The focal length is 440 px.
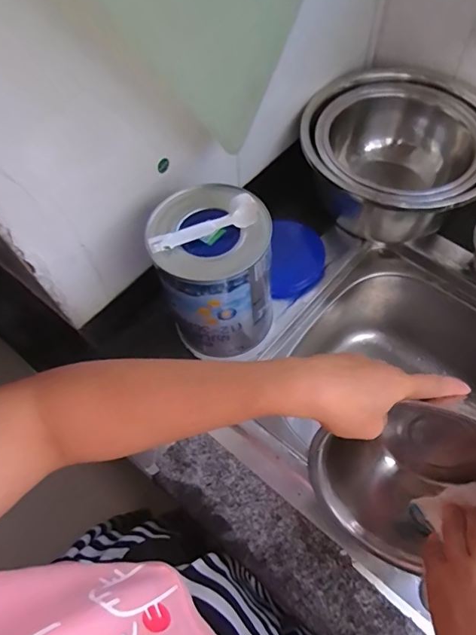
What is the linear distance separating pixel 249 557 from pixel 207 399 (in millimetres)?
249

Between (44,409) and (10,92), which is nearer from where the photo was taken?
(44,409)

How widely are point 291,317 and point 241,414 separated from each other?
12.01 inches

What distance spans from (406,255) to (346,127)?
20.4 centimetres

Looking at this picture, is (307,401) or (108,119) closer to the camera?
(307,401)

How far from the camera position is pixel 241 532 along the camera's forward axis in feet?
1.540

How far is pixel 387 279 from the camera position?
66.9 centimetres

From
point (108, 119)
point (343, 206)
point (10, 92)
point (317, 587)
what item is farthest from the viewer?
point (343, 206)

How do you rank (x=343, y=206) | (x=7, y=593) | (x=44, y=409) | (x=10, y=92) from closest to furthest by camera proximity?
(x=7, y=593)
(x=44, y=409)
(x=10, y=92)
(x=343, y=206)

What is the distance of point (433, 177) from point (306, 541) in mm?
518

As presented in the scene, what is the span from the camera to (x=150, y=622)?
0.870 feet

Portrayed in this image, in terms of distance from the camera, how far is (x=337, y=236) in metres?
0.668

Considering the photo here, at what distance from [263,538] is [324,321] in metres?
0.350

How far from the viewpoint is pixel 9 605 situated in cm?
21.6

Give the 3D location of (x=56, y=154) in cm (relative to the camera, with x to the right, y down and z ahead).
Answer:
(-22.8, -20.4, 59.1)

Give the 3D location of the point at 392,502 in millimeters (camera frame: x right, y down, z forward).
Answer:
(171, 205, 458)

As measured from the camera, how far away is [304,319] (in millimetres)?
611

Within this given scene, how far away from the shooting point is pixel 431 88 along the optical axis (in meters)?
0.611

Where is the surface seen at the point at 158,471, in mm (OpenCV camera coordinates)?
(-93, 184, 509)

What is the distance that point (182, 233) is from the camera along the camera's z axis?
0.438 meters

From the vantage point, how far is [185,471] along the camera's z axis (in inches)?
19.96

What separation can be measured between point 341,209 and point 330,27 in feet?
0.742

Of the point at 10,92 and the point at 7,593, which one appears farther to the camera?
the point at 10,92
